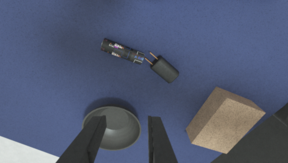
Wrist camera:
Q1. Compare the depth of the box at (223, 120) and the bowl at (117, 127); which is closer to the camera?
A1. the box

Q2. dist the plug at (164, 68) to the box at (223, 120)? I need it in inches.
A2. 6.1 in

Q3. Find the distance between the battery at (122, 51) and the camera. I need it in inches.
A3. 9.7 in

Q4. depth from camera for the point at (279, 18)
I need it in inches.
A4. 9.9 in

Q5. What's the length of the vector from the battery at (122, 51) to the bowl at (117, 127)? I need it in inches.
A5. 7.0 in

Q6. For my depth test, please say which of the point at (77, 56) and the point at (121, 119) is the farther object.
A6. the point at (121, 119)

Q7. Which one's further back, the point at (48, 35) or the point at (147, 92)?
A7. the point at (147, 92)

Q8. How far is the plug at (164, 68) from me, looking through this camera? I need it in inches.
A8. 10.2 in

